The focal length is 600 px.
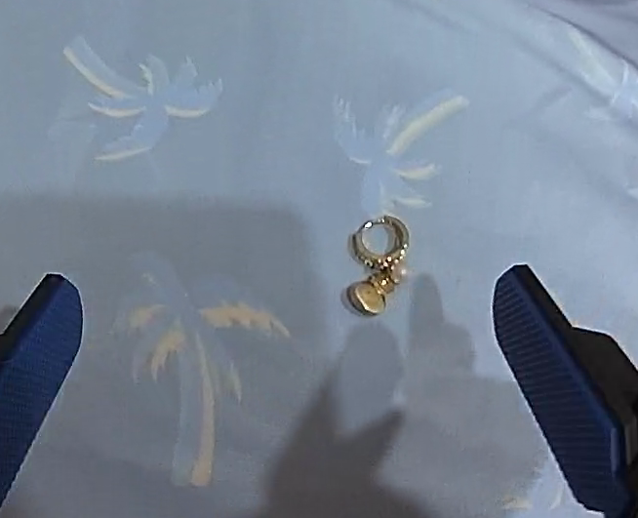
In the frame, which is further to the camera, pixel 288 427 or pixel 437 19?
pixel 437 19

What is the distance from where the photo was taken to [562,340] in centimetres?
9.5

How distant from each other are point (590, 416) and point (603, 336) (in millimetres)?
19

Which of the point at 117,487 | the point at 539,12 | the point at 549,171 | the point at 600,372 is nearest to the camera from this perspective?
the point at 600,372

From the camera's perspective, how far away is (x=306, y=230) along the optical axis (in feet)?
0.529

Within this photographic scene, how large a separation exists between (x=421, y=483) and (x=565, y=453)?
0.192 ft

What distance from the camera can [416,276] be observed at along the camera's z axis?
16.1 centimetres

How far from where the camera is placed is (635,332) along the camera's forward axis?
0.163 metres

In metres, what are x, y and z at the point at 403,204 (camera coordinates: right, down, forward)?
(0.024, -0.015, 0.169)

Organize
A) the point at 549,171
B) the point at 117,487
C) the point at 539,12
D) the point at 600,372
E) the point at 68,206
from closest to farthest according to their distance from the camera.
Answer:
the point at 600,372
the point at 117,487
the point at 68,206
the point at 549,171
the point at 539,12

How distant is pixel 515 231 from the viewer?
170 millimetres

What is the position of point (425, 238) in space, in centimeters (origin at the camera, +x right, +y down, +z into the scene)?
(2.9, -0.5, 16.6)

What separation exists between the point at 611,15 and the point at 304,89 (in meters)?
0.140

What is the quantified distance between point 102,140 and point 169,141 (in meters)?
0.019

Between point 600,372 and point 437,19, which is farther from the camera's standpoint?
point 437,19

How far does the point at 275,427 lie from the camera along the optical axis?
0.141 m

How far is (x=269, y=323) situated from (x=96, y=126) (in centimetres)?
7.6

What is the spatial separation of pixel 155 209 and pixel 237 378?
0.050 meters

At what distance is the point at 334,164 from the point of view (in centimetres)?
17.0

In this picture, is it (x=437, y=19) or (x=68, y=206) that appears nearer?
(x=68, y=206)

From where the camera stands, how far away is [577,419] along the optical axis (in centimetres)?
8.5

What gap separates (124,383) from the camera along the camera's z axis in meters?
0.139

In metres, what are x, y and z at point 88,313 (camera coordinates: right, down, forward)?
(-0.057, 0.016, 0.143)
